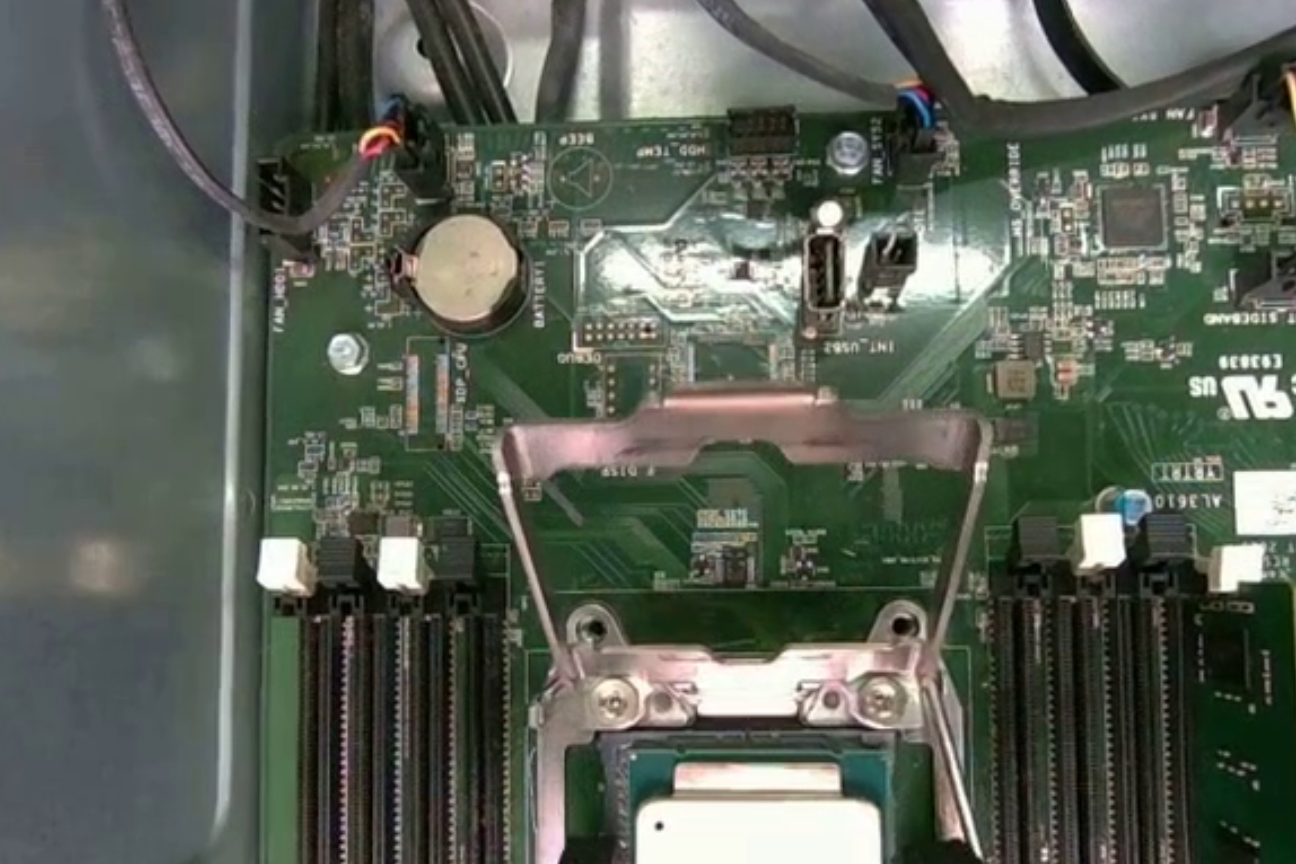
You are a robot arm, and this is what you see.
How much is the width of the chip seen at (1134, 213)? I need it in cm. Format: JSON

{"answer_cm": 1.2}

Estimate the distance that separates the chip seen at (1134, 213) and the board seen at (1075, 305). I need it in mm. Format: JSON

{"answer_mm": 21}

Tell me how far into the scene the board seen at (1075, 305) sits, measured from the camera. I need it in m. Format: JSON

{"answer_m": 0.163}

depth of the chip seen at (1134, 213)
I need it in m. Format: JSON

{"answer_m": 0.163}

